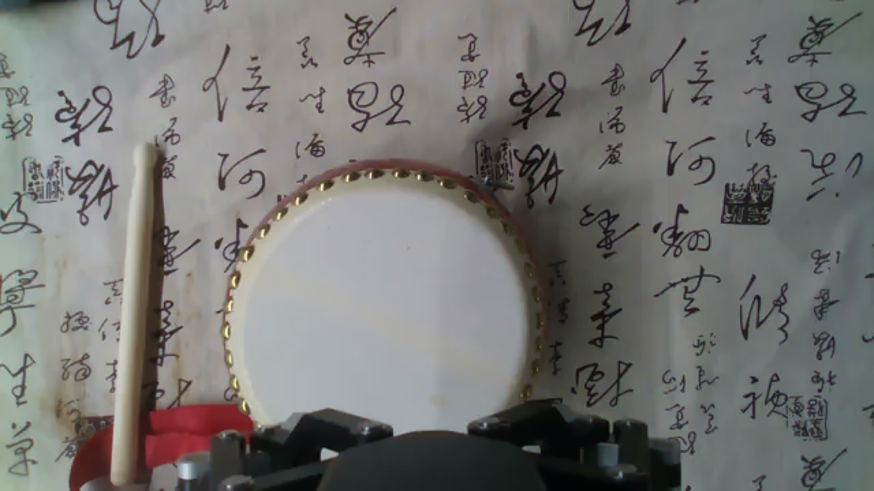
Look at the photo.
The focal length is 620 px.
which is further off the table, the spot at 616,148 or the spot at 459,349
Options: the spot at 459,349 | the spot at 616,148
the spot at 459,349

